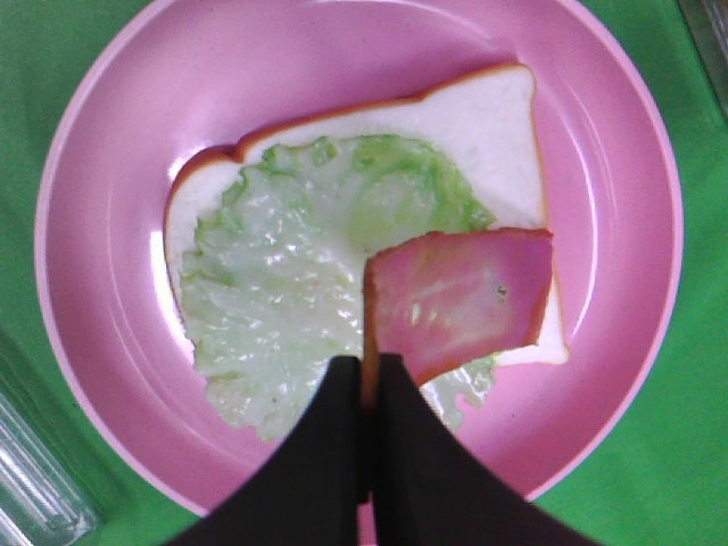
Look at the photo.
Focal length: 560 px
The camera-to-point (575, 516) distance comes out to twenty-five centimetres.
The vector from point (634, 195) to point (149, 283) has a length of seventeen centimetres.
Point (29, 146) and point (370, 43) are twelve centimetres apart.
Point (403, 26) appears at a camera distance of nineteen centimetres.
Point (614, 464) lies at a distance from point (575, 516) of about three centimetres.
